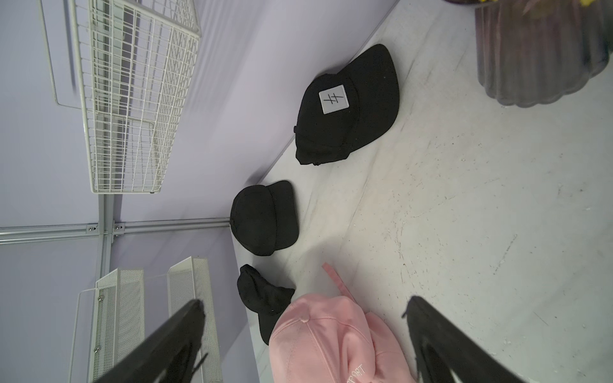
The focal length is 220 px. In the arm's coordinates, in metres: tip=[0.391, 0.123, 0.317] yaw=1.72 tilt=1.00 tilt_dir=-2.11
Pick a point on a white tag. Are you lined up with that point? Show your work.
White tag: at (333, 97)
Spot straight below the gripper: (479, 246)
Error right in the picture ≈ -0.197 m
Error up in the picture ≈ 0.247 m
Picture right, in the arm's axes = (cos(yaw), sin(yaw)) = (cos(1.72), sin(1.72)) = (-0.149, 0.989)
Picture up, in the arm's axes = (-sin(yaw), cos(yaw)) = (-0.989, -0.149)
Move = error right × picture right + error up × picture up = -0.197 × (-0.149, 0.989) + 0.247 × (-0.989, -0.149) = (-0.215, -0.232) m
New position = tip + move = (0.391, 0.123) + (-0.215, -0.232) = (0.176, -0.109) m
Length of the move = √((-0.215)² + (-0.232)²) = 0.316 m
Lined up (within 0.02 m)? 0.316 ≥ 0.02, so no
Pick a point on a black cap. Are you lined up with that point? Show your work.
Black cap: at (348, 113)
Spot straight below the gripper: (479, 246)
Error right in the picture ≈ -0.176 m
Error up in the picture ≈ 0.215 m
Picture right, in the arm's axes = (cos(yaw), sin(yaw)) = (cos(1.72), sin(1.72)) = (-0.149, 0.989)
Picture up, in the arm's axes = (-sin(yaw), cos(yaw)) = (-0.989, -0.149)
Move = error right × picture right + error up × picture up = -0.176 × (-0.149, 0.989) + 0.215 × (-0.989, -0.149) = (-0.186, -0.206) m
New position = tip + move = (0.391, 0.123) + (-0.186, -0.206) = (0.205, -0.083) m
Length of the move = √((-0.186)² + (-0.206)²) = 0.278 m
Lined up (within 0.02 m)? 0.278 ≥ 0.02, so no
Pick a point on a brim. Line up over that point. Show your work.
Brim: at (371, 71)
Spot straight below the gripper: (479, 246)
Error right in the picture ≈ -0.133 m
Error up in the picture ≈ 0.281 m
Picture right, in the arm's axes = (cos(yaw), sin(yaw)) = (cos(1.72), sin(1.72)) = (-0.149, 0.989)
Picture up, in the arm's axes = (-sin(yaw), cos(yaw)) = (-0.989, -0.149)
Move = error right × picture right + error up × picture up = -0.133 × (-0.149, 0.989) + 0.281 × (-0.989, -0.149) = (-0.258, -0.173) m
New position = tip + move = (0.391, 0.123) + (-0.258, -0.173) = (0.133, -0.050) m
Length of the move = √((-0.258)² + (-0.173)²) = 0.311 m
Already lined up (within 0.02 m)? 0.311 ≥ 0.02, so no
